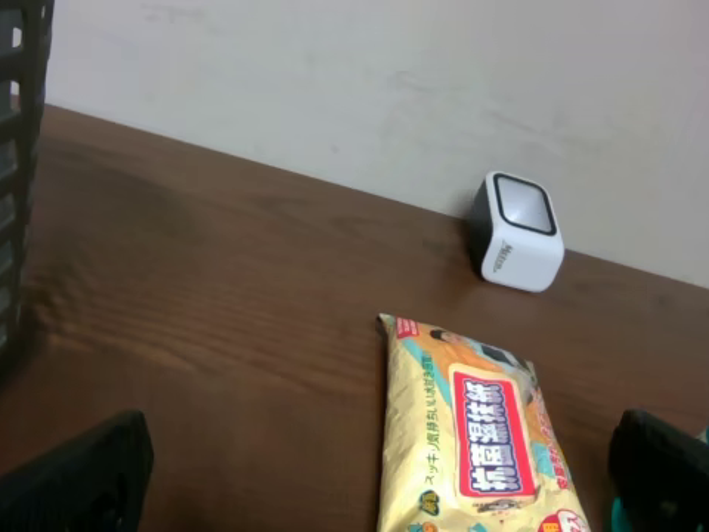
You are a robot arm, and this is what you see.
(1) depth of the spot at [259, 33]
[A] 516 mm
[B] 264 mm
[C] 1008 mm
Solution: [A]
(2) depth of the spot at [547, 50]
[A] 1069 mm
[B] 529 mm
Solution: [B]
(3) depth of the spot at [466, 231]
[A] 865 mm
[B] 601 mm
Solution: [B]
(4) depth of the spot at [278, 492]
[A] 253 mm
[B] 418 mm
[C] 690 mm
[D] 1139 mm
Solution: [A]
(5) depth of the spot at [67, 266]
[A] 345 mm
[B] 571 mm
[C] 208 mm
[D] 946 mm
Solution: [A]
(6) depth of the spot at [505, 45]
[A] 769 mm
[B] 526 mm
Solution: [B]
